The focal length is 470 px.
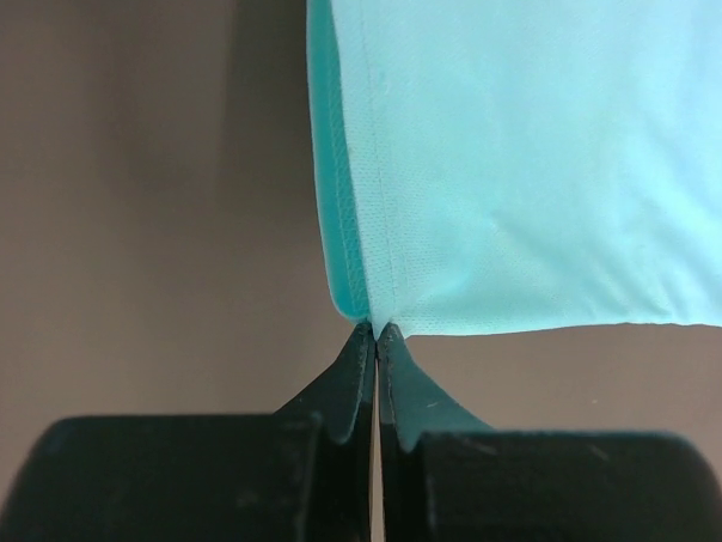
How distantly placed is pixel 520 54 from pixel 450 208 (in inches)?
2.67

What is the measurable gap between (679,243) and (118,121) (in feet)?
0.867

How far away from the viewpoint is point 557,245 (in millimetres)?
222

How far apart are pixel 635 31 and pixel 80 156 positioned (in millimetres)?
229

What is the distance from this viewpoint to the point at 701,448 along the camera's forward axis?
0.312 meters

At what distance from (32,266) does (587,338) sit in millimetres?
268

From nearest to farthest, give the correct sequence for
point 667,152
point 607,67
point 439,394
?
point 439,394 < point 607,67 < point 667,152

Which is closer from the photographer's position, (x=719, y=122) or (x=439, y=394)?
(x=439, y=394)

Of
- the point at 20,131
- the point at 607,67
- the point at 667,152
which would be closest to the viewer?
the point at 20,131

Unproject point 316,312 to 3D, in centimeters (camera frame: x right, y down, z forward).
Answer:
(-2.1, 1.9, 21.8)

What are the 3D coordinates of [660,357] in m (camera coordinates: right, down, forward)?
(0.179, 0.052, 0.272)

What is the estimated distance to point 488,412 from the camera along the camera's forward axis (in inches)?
10.31

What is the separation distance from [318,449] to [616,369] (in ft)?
0.915

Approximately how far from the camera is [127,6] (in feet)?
0.528

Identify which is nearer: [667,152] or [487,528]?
[487,528]

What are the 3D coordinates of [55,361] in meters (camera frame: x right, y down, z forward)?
(-0.133, 0.039, 0.204)

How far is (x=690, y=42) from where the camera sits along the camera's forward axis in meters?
0.200

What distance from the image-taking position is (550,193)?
0.693 ft

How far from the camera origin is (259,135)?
184 mm

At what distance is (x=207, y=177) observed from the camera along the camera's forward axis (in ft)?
0.612

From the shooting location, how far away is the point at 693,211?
23.0cm

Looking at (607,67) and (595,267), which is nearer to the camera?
(607,67)

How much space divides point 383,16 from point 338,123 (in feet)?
0.141
